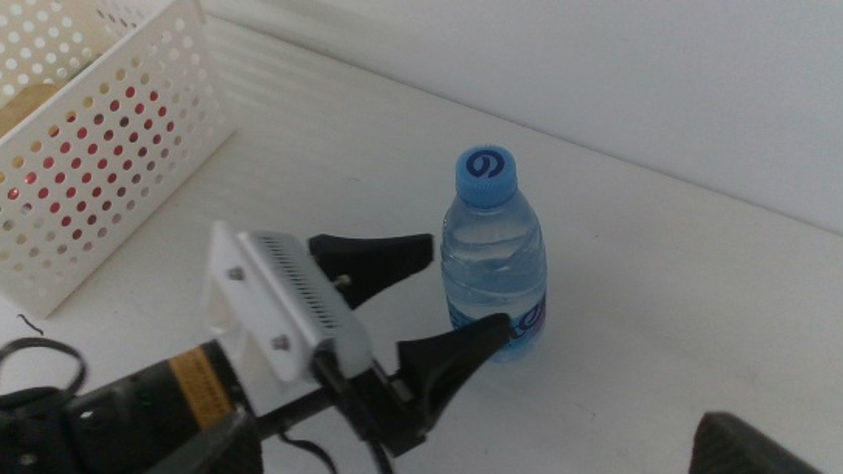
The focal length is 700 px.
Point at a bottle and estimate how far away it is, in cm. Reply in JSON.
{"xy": [493, 261], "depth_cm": 37.8}
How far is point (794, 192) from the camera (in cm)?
50.9
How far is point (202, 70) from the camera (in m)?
0.542
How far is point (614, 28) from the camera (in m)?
0.481
